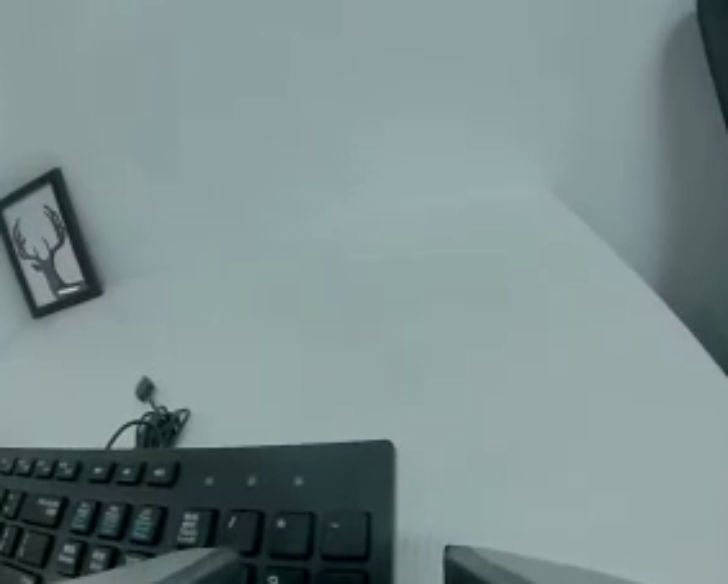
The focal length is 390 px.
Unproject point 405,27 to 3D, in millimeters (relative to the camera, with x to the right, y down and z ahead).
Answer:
(44, -277, 376)

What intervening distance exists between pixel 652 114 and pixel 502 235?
251 millimetres

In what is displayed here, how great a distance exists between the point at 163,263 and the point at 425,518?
0.516 m

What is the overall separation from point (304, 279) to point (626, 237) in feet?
1.312

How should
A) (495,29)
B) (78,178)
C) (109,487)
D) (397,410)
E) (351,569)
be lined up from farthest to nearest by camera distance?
(78,178) → (495,29) → (397,410) → (109,487) → (351,569)

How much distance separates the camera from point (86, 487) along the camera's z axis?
120mm

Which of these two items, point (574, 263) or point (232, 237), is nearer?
point (574, 263)

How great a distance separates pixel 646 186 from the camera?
417 mm

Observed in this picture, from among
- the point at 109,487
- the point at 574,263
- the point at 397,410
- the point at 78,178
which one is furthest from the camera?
the point at 78,178

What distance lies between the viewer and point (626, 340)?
20.6 cm

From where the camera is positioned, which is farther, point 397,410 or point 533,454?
point 397,410

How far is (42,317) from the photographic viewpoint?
0.517m

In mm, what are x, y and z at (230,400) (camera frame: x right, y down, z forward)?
(-86, 68, 233)

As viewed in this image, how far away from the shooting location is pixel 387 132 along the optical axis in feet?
1.408

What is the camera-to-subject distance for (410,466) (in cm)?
16.7

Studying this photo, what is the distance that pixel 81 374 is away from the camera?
1.028 feet

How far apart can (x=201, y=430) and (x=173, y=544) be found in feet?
0.381

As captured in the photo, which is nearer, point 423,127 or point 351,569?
point 351,569

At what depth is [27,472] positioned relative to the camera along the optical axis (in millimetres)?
126

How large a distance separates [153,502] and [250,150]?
41.9 centimetres

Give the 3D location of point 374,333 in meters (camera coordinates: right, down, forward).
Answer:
(0.007, 0.028, 0.264)

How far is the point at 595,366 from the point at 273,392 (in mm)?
189

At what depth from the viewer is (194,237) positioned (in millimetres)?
507
